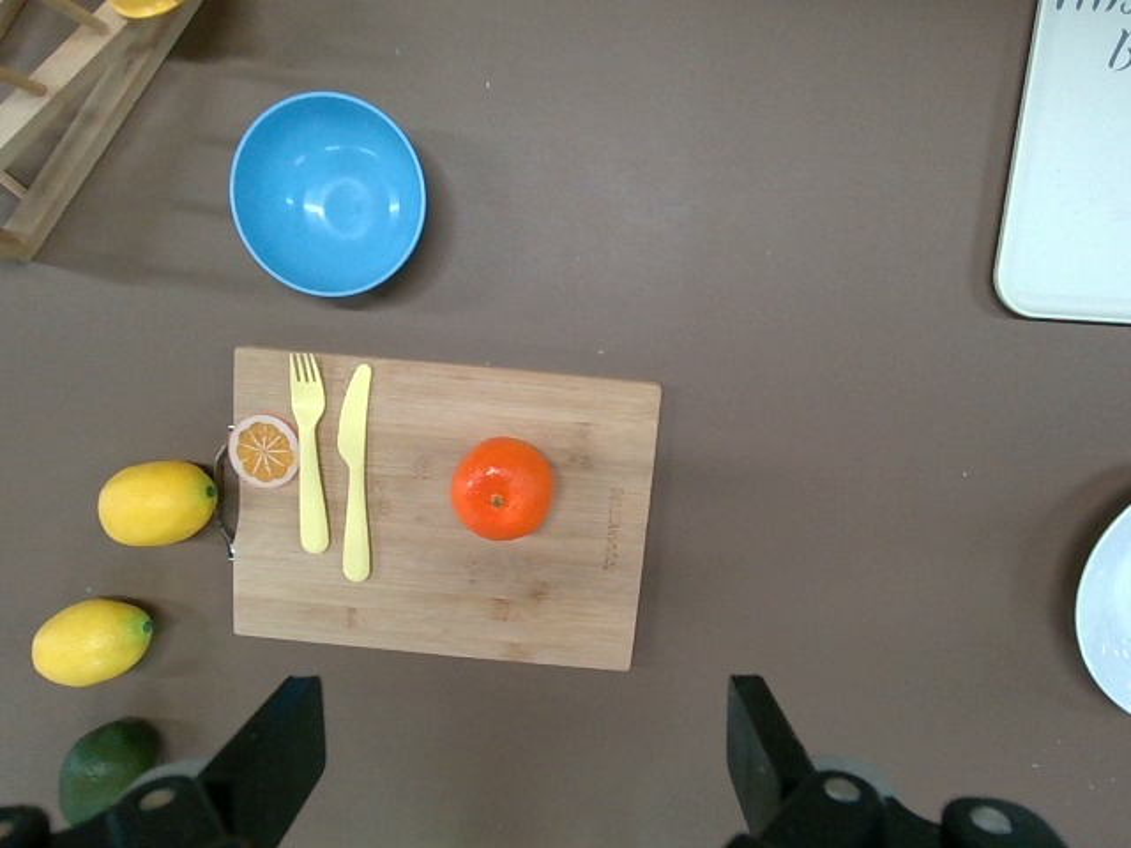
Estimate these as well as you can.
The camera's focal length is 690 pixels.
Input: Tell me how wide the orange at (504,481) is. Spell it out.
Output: seven centimetres
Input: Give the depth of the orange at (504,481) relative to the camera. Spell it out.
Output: forty-eight centimetres
